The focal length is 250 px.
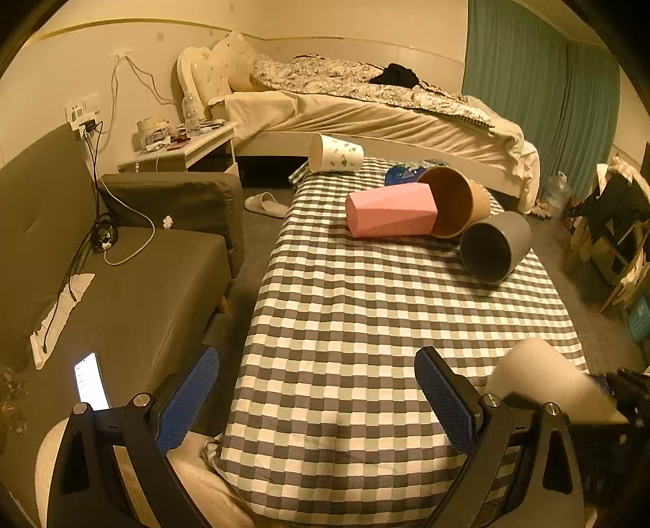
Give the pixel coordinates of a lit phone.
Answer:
[91,381]

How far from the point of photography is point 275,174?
1473 mm

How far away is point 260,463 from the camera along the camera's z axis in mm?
127

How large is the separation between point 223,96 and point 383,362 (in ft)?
5.042

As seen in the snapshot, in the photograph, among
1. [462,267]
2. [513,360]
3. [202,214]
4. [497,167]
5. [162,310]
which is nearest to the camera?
[513,360]

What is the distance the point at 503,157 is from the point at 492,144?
10.3cm

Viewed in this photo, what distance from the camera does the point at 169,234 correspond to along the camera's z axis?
0.619 meters

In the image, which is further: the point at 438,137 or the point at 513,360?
the point at 438,137

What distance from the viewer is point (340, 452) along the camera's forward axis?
135 millimetres

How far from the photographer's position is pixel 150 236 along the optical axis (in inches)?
24.13

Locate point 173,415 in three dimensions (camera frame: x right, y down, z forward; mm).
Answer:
(-48, 47, 65)

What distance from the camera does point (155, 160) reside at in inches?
28.00

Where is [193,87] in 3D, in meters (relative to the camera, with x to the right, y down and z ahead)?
(-0.649, -1.009, 0.915)

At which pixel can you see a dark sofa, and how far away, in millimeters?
(122, 284), 487 millimeters

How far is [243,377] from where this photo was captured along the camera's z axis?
171 millimetres

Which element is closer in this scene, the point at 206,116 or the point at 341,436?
the point at 341,436

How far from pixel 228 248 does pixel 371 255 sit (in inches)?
20.80

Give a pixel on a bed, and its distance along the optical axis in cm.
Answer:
(365, 109), 100.2 cm

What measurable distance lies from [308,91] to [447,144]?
788mm

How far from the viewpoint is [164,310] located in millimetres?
454
